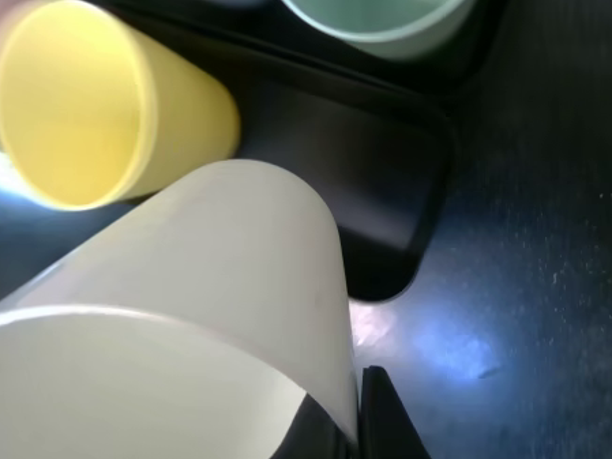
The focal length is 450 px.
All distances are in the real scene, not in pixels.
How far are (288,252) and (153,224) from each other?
0.094 ft

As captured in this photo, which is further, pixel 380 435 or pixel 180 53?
pixel 180 53

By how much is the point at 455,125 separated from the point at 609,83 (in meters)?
0.064

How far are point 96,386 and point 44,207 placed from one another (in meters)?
0.207

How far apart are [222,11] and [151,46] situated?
0.068 meters

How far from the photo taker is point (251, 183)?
131 mm

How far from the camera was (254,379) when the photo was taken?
11.8 cm

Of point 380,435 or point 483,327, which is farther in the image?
point 483,327

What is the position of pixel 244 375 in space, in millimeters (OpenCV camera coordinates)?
(-16, 38, 119)

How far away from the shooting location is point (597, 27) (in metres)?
0.169

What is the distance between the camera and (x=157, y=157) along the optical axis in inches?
6.60

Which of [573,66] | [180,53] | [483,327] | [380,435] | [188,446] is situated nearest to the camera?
[380,435]

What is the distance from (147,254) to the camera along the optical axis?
0.270ft

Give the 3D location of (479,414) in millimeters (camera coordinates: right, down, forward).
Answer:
(85, 91, 209)

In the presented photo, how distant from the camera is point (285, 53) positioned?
8.42 inches

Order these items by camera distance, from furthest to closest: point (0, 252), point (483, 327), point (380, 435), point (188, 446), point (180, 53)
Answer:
point (0, 252) > point (180, 53) > point (483, 327) > point (188, 446) > point (380, 435)

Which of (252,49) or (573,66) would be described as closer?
(573,66)

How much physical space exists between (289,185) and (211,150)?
7.5 centimetres

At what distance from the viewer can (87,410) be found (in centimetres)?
10.1

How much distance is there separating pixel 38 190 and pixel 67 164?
0.017 metres

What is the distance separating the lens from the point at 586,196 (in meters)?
0.179

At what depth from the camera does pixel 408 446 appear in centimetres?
6.8

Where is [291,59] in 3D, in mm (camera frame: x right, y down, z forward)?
(-6, -80, 213)
